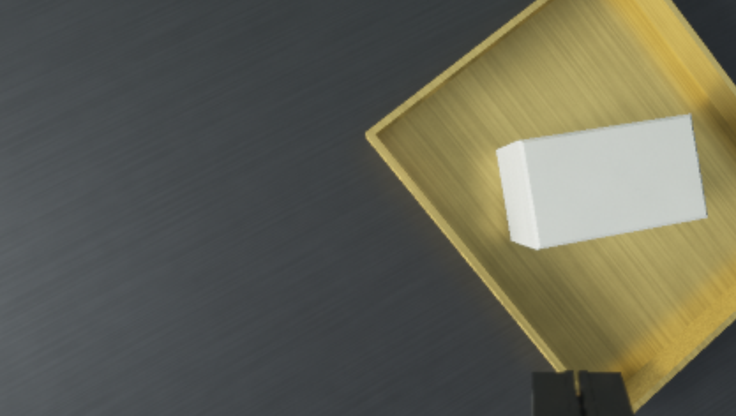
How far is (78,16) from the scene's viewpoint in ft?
0.885

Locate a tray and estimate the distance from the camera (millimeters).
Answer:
(595, 81), 260 millimeters

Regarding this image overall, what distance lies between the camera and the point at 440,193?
0.263 metres

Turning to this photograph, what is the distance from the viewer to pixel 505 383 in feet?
0.875

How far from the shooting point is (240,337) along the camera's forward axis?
0.885ft

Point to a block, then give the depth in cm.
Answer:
[602, 182], 21.3 cm
